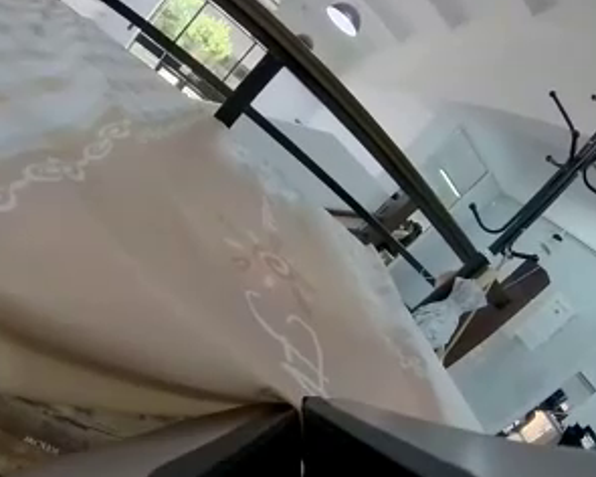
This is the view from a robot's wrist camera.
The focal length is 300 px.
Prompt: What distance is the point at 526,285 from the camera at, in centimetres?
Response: 140.5 cm

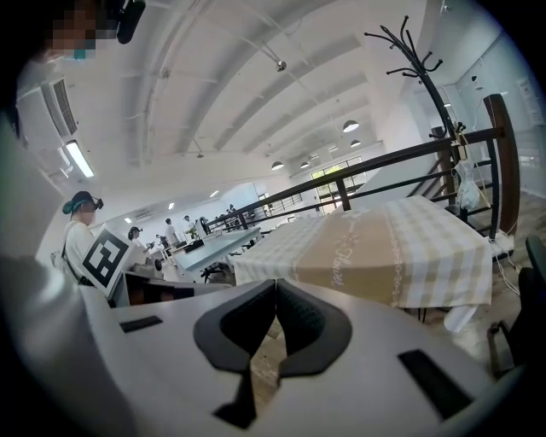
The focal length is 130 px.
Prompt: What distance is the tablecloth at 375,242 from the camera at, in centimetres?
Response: 34.6 cm

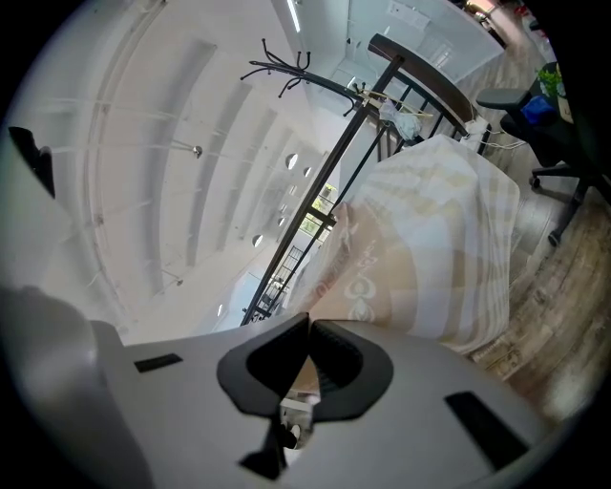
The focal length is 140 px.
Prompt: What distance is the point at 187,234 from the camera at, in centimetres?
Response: 317.7 cm

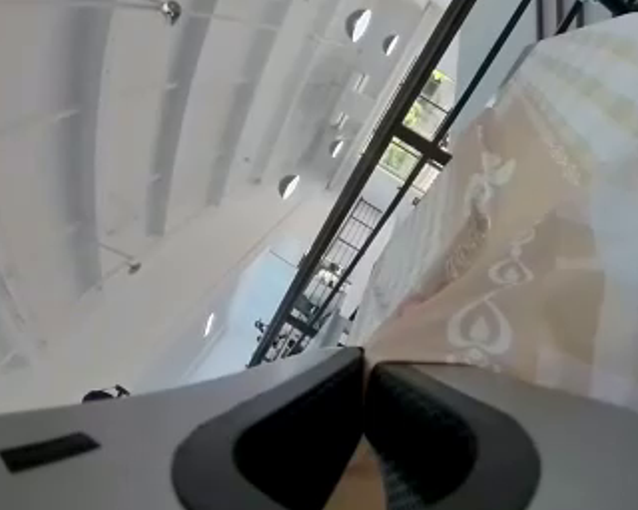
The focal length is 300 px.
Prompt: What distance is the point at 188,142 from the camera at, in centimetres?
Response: 406.4 cm

